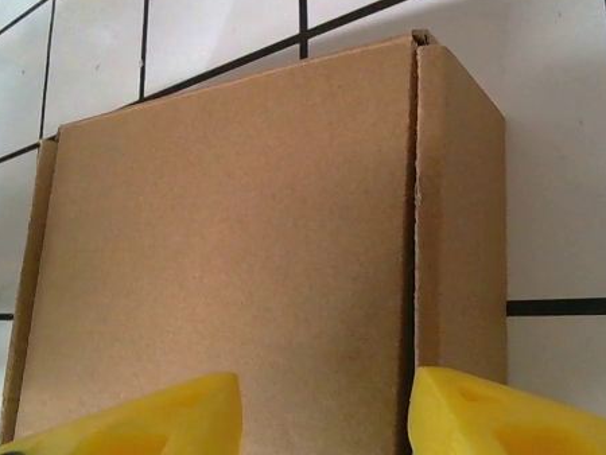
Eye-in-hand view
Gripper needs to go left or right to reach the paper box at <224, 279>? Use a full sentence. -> Compared with the jaws, the paper box at <224, 279> is off to the left.
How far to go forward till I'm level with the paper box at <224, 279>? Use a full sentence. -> To be level with the paper box at <224, 279>, the gripper must still advance 1.6 in.
